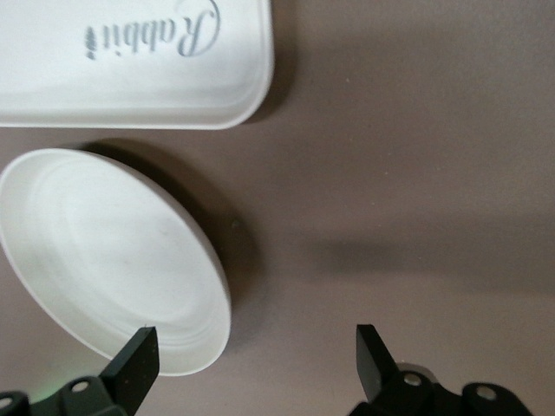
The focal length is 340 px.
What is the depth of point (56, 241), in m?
0.279
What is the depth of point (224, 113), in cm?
18.0
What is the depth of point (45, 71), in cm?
20.7
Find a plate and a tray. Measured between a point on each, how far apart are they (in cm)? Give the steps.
Plate: pixel (105, 251), depth ≈ 27.1 cm
Tray: pixel (131, 77), depth ≈ 19.0 cm
Difference across the image ≈ 12.4 cm
Depth difference = 27.1 − 19.0 = 8.1 cm
Straight-line distance = √(difference across the image² + depth difference²) = √(12.4² + 8.1²) = 14.8 cm
